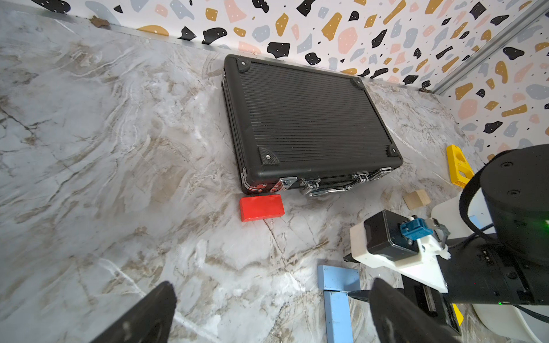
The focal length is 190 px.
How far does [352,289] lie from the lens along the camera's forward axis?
26.8cm

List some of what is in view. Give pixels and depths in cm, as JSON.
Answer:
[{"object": "black ribbed case", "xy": [307, 119], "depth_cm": 31.1}]

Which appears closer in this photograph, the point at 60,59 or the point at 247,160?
the point at 247,160

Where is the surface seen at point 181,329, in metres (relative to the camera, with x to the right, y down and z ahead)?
(-0.096, 0.153, 0.195)

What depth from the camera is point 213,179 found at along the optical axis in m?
0.28

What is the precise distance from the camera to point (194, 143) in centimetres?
29.2

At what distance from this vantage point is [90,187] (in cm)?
22.1

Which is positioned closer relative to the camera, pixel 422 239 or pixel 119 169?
pixel 422 239

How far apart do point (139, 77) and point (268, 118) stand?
0.699 ft

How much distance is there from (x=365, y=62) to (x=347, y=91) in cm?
26.2

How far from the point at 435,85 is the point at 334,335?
0.89 meters

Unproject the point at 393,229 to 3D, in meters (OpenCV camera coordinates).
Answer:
(0.097, 0.044, 0.158)

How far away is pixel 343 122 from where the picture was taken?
1.128 feet

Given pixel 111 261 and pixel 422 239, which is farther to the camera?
pixel 111 261

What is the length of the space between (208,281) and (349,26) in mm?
563

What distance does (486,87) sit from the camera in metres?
0.66

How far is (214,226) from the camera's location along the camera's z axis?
0.823 feet

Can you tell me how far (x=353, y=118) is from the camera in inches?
14.19
